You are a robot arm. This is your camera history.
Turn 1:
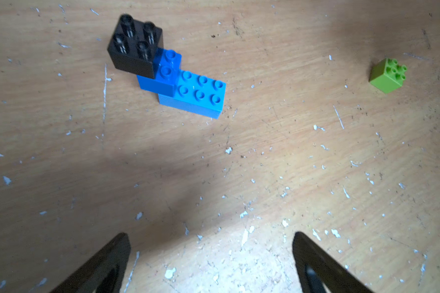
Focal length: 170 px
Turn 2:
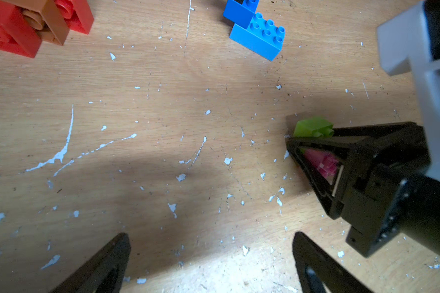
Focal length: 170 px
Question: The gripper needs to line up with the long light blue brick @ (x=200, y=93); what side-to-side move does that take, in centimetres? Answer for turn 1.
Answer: left 0.6 cm

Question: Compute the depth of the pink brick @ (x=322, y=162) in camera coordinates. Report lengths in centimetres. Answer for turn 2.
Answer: about 15.9 cm

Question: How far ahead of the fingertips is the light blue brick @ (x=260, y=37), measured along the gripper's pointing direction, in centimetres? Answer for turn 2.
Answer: about 16.8 cm

